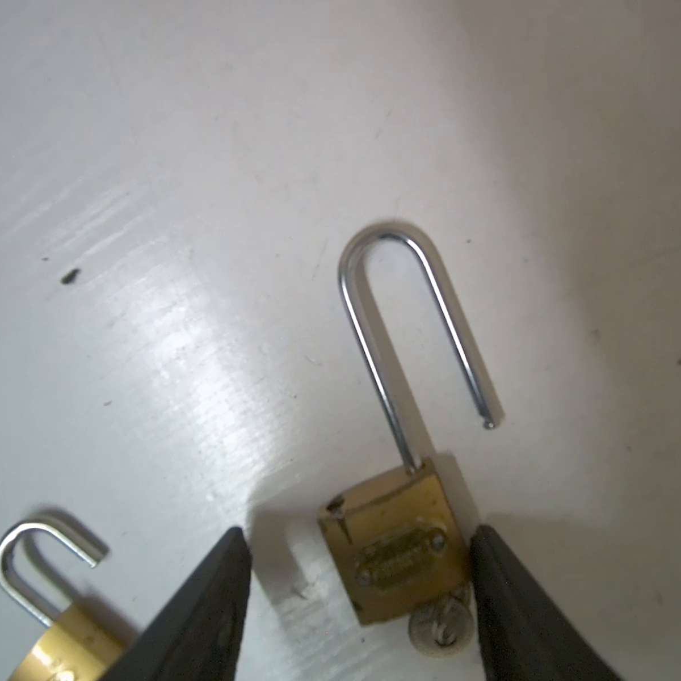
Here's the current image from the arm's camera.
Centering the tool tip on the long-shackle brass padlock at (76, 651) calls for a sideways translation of 7.1 centimeters left.
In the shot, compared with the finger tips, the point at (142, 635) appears lower.
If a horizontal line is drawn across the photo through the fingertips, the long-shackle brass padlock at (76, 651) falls below it.
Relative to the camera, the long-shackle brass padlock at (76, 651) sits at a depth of 9.7 centimeters.
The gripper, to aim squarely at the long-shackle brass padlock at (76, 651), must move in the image down.
